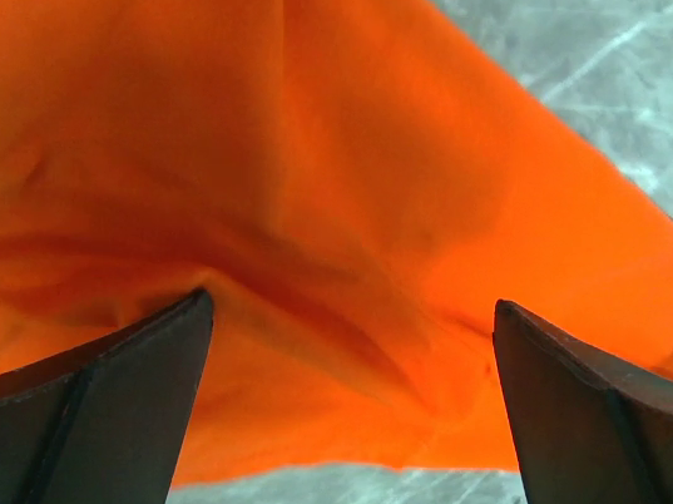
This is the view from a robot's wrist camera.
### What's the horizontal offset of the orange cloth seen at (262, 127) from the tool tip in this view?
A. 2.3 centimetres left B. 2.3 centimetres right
A

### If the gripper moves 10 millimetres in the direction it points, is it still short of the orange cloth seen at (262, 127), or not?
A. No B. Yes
B

